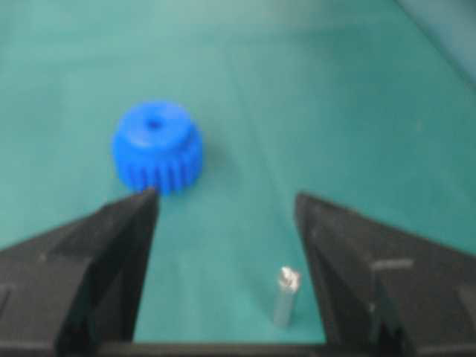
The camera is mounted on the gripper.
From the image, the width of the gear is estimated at 6.4 cm.
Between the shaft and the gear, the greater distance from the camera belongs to the gear.
